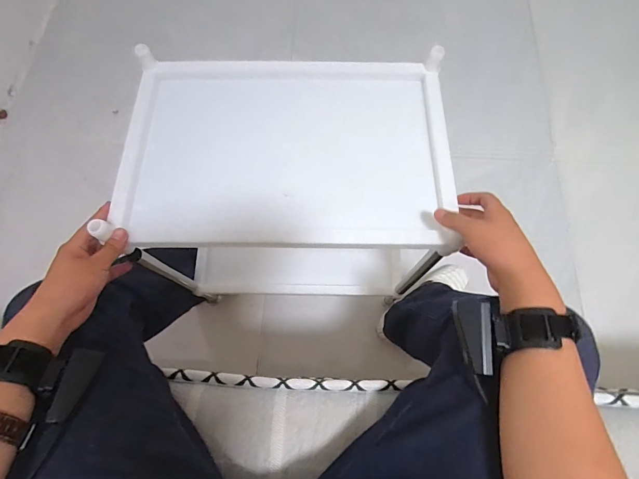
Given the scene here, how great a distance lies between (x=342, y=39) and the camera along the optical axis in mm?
1227

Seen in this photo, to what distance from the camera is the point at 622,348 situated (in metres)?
0.875

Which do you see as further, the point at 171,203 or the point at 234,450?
the point at 171,203

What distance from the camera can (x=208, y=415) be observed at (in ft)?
1.465

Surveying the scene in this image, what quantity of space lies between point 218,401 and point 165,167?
0.329 metres

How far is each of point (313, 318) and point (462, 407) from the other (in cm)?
63.4

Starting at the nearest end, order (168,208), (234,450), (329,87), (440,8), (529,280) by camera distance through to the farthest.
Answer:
(529,280), (234,450), (168,208), (329,87), (440,8)

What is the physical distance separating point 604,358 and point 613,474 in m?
0.831

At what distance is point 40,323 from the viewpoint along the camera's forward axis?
0.343 meters

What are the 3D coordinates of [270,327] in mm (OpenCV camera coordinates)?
(-120, 217, 870)

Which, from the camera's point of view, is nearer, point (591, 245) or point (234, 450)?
point (234, 450)

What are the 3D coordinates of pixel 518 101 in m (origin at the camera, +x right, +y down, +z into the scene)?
(0.627, -0.435, 1.105)

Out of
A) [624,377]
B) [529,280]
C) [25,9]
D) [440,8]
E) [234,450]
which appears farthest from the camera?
[440,8]

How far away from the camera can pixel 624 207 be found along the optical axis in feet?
3.005

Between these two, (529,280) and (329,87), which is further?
(329,87)

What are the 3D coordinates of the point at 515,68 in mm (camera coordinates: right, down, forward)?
(645, -561, 1156)

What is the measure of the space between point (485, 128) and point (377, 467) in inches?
40.12

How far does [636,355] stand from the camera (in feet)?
2.801

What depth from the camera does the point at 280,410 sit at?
442 millimetres

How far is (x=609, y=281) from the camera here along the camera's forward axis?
2.982 ft

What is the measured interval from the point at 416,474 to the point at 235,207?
1.479 ft

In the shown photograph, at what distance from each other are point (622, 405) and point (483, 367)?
0.260 m

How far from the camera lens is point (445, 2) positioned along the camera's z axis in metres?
1.228
